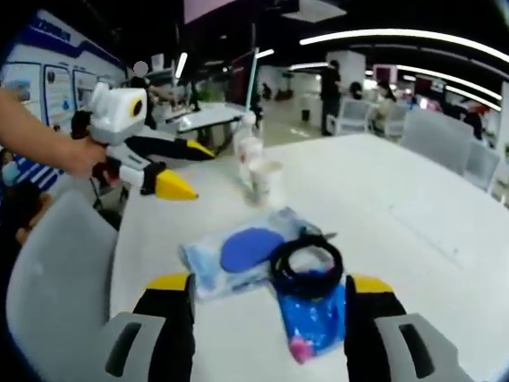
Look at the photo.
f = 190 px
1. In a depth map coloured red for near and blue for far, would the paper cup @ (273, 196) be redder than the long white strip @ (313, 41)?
yes
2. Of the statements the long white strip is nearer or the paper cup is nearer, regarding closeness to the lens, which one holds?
the paper cup is nearer
